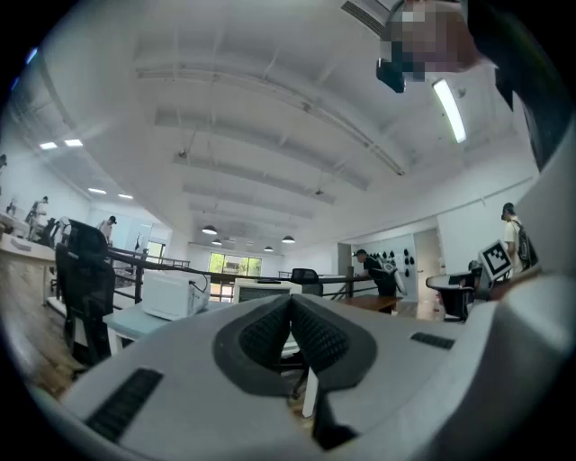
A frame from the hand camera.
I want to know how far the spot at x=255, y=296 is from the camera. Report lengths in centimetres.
Somewhere near 75cm.

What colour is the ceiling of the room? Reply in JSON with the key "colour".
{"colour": "white"}

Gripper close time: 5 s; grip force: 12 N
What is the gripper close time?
The gripper close time is 5 s.

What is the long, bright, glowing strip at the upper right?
It is a ceiling light.

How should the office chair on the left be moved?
Roll it gently by its backrest.

